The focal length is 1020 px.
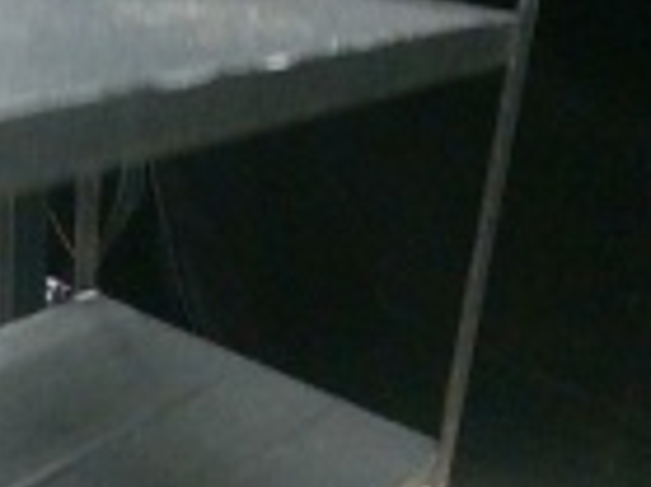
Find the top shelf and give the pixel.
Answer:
(21, 44)

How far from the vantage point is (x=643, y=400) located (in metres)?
1.156

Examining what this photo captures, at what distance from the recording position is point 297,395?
0.418 m

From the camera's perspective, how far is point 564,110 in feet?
3.797

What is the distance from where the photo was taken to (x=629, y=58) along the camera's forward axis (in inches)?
43.70

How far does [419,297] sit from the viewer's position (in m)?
1.254

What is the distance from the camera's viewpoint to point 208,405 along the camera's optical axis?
40.0 cm

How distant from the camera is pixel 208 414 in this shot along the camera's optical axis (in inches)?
15.55

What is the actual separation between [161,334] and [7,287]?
810 mm

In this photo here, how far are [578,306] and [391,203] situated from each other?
24.9 centimetres

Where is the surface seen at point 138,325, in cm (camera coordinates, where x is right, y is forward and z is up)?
(-8.7, 46.1, -3.7)

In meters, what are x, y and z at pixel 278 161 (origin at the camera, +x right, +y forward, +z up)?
(-0.065, 1.336, 0.108)

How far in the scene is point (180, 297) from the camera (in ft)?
4.863
